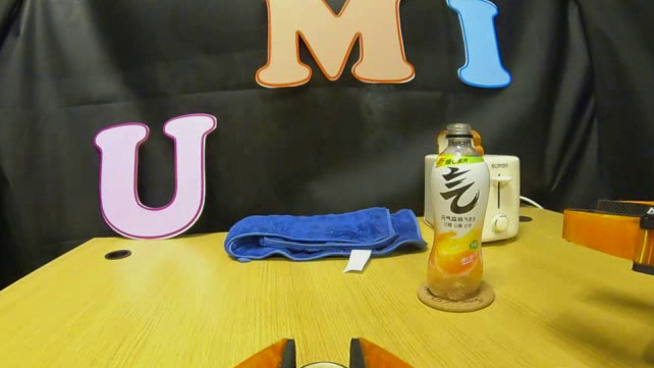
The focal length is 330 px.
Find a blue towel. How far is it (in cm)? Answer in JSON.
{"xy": [301, 238], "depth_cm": 53.7}
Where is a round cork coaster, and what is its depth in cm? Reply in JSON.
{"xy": [459, 306], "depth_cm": 29.7}
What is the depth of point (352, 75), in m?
0.69
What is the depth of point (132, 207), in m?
0.65
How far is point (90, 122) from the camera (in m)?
0.60
